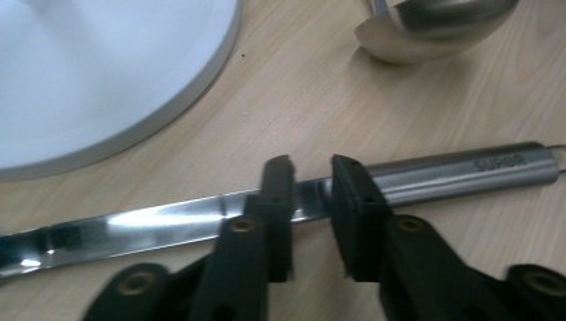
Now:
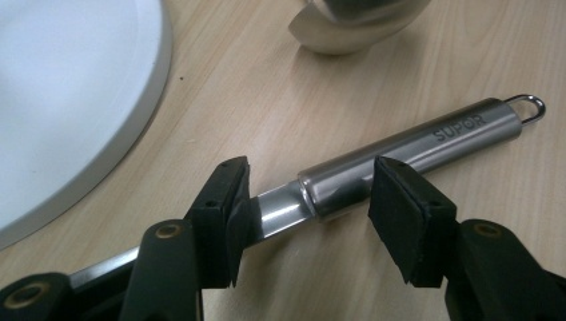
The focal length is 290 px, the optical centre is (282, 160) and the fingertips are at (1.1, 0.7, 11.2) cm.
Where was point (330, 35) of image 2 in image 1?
[396, 43]
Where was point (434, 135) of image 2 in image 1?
[474, 164]
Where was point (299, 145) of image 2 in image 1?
[341, 138]
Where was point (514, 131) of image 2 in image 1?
[550, 178]
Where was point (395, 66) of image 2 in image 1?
[443, 85]
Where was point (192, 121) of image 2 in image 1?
[247, 96]
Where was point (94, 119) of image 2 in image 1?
[161, 76]
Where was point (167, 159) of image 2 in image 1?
[218, 126]
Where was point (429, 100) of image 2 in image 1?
[469, 124]
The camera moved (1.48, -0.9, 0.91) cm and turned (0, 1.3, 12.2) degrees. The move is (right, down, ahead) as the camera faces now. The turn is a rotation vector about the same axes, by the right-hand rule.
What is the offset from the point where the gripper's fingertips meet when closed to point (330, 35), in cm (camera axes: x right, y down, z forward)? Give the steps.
Match in image 1: (396, 43)
Lens distortion: small
With the camera's turn undone = (396, 43) rotated by (0, -1.3, -12.2) degrees = (362, 23)
Disparity in x = 362 - 330 = 32 px
Pixels from centre = 362 - 282 = 80 px
Depth = (focal length · move right - pixels from centre · move ahead) / disparity = (290 · 1.48 - 80 · 0.91) / 32 = (429.2 - 72.8) / 32 = 356.4 / 32 = 11.1 cm
Right of the camera = (x - centre x) · depth / focal length = (330 - 282) · 11.1 / 290 = 1.8 cm
Down from the camera = (y - centre y) · depth / focal length = (35 - 160) · 11.1 / 290 = -4.8 cm
Offset = (right, down, depth) - fingertips = (1.8, -4.8, 11.1) - (1.1, 0.7, 11.2) = (0.7, -5.5, -0.1) cm
If I closed now, would that point be between the fingertips? no
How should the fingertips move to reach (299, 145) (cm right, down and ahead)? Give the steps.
Match in image 1: (341, 138)
Lens distortion: small
With the camera's turn undone = (341, 138) rotated by (0, -1.3, -12.2) degrees = (328, 127)
Disparity in x = 328 - 299 = 29 px
Pixels from centre = 328 - 282 = 46 px
Depth = (focal length · move right - pixels from centre · move ahead) / disparity = (290 · 1.48 - 46 · 0.91) / 29 = (429.2 - 41.86) / 29 = 387.34 / 29 = 13.4 cm
Right of the camera = (x - centre x) · depth / focal length = (299 - 282) · 13.4 / 290 = 0.8 cm
Down from the camera = (y - centre y) · depth / focal length = (145 - 160) · 13.4 / 290 = -0.7 cm
Offset = (right, down, depth) - fingertips = (0.8, -0.7, 13.4) - (1.1, 0.7, 11.2) = (-0.3, -1.4, 2.2) cm
If I closed now, would that point be between the fingertips? no
